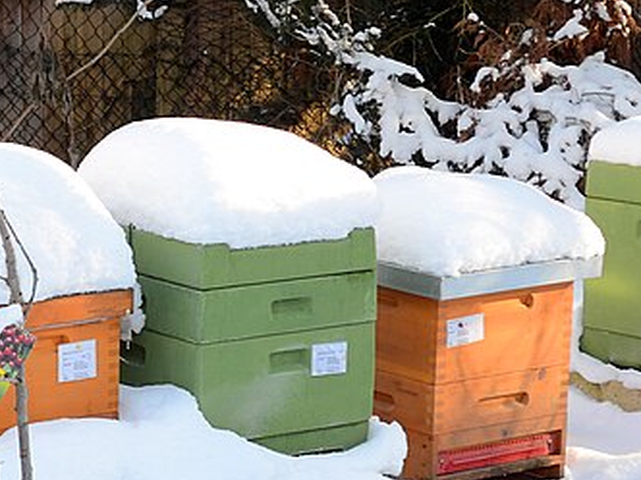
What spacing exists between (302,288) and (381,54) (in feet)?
18.5

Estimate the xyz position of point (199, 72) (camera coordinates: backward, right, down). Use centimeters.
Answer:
(-1176, -76, -106)

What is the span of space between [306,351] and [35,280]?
1.21 meters

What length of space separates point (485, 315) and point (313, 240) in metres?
0.88

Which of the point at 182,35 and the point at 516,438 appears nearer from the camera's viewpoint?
the point at 516,438

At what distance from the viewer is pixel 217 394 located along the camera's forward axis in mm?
6354

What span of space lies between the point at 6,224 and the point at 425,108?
19.3 ft

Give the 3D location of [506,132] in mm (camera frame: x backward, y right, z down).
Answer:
(-10896, 1069, -620)

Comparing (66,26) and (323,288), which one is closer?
(323,288)

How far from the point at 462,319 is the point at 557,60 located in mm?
4823

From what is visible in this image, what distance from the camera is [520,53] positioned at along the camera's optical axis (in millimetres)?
11231

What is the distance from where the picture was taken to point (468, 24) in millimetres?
11318

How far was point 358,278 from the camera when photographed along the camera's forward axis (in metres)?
6.62

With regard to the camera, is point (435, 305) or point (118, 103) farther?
point (118, 103)

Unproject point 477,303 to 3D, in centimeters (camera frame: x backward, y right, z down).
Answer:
(-697, 58, 24)

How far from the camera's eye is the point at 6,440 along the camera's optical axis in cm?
592

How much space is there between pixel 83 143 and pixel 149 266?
518cm

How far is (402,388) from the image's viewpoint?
7043 mm

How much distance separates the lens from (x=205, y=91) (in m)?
11.8

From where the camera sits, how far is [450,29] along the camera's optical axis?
11.9 metres

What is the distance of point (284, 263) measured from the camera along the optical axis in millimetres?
6419
